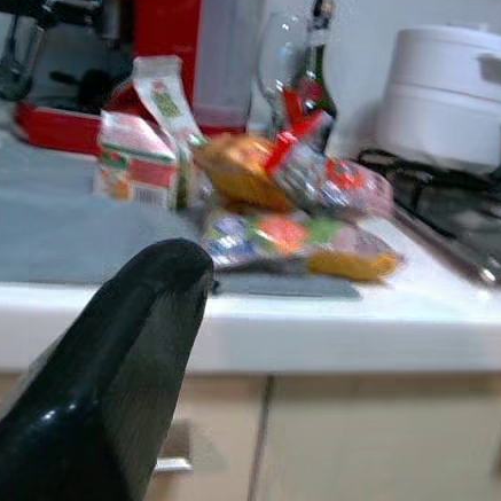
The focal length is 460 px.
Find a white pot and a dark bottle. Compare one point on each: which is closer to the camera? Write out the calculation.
White pot: at (480, 64), depth ≈ 56.4 cm
Dark bottle: at (311, 85), depth ≈ 66.0 cm
Compare the depths: 56.4 < 66.0
Answer: white pot
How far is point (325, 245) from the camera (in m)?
0.278
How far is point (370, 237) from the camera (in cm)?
29.6
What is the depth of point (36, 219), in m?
0.296
